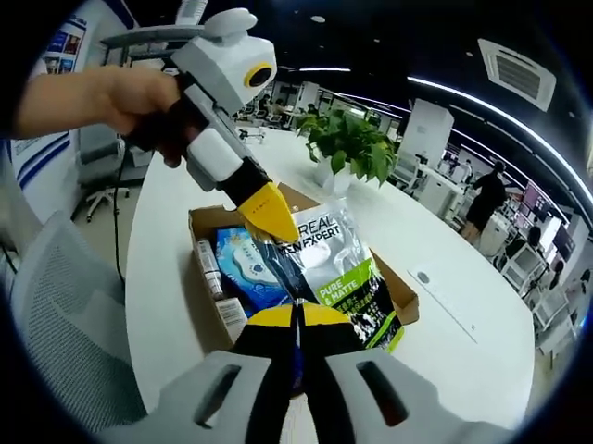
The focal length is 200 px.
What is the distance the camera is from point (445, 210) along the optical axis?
2547mm

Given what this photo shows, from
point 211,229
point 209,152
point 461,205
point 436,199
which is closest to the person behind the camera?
point 209,152

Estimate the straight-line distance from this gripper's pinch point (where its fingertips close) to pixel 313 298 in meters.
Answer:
0.010

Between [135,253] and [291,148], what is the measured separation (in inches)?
41.27

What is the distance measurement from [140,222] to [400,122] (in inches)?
249.13

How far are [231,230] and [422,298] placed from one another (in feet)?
1.410

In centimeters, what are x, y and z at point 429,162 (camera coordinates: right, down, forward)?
(360.5, -153.8, 428.0)

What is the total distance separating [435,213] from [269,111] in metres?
5.084

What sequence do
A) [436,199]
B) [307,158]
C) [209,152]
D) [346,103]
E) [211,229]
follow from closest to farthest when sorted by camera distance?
[209,152] < [211,229] < [307,158] < [436,199] < [346,103]

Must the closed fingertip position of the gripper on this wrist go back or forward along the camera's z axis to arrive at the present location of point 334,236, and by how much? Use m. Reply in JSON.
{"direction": "forward", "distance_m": 0.038}

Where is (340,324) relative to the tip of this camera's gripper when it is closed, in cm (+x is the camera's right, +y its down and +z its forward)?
(0.8, -0.7, -4.9)

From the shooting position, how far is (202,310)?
0.236m

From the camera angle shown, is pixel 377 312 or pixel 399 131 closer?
pixel 377 312

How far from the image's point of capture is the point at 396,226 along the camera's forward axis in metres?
0.606

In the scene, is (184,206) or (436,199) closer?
(184,206)

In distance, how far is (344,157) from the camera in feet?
1.809

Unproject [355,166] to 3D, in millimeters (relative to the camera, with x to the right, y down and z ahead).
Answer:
(182, -162, 578)

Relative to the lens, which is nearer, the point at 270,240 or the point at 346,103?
the point at 270,240

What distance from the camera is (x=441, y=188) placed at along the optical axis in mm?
2342

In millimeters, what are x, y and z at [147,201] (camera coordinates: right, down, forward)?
(-391, -46, 400)

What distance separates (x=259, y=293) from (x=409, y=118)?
19.955 feet

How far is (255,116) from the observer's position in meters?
5.060

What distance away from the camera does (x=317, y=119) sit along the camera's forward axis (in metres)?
0.609

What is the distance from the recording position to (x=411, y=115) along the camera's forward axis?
4300mm

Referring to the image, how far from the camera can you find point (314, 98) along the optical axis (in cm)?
555.6

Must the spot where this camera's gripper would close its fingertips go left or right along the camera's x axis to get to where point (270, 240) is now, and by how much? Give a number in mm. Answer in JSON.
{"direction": "left", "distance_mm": 31}

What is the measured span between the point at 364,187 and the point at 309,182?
29.7cm
